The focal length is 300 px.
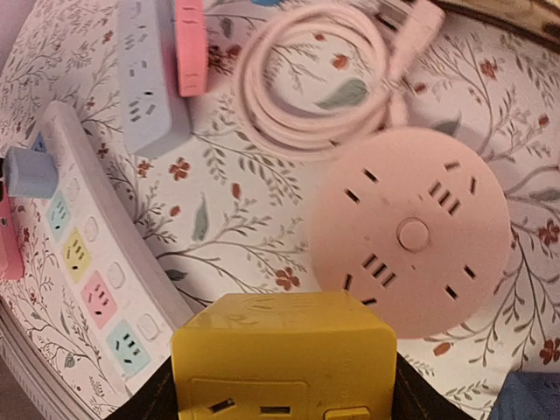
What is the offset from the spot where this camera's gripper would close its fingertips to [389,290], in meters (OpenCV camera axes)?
(0.048, -0.015, 0.034)

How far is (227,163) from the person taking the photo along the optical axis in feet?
0.62

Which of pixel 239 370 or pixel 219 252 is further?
pixel 219 252

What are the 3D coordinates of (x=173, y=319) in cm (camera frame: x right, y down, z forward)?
(-6.5, 6.7, 16.4)

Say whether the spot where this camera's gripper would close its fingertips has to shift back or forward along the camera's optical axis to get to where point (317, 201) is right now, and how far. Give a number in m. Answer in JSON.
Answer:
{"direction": "forward", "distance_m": 0.047}

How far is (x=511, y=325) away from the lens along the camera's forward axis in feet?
0.42

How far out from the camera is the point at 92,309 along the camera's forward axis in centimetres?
18.3

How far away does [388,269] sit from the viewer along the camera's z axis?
0.13 meters

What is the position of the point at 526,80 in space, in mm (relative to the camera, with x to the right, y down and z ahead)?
(155, -81, 133)

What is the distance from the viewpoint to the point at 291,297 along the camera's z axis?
0.389 ft

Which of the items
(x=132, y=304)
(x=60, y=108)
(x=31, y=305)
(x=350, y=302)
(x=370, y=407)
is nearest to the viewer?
(x=370, y=407)

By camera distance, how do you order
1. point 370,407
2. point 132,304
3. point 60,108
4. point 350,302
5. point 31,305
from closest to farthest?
point 370,407, point 350,302, point 132,304, point 60,108, point 31,305

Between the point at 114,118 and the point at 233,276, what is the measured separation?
17.5 cm

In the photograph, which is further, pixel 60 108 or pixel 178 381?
pixel 60 108

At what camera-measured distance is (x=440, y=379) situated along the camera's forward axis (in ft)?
0.46

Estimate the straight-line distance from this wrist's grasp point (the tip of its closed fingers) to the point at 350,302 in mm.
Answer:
32

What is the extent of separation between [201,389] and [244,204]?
0.413 ft

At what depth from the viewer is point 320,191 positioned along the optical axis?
0.14m

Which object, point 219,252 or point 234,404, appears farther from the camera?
point 219,252

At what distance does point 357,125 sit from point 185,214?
0.12 metres

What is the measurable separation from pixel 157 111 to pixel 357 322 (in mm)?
171

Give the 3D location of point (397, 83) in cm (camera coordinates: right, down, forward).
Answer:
(6.2, -6.6, 14.2)

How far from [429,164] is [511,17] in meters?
0.12

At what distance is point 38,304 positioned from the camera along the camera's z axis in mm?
258

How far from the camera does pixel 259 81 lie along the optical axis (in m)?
0.17

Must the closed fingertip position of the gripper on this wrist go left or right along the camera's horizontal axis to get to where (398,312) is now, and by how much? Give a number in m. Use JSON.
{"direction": "right", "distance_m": 0.053}

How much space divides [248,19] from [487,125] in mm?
179
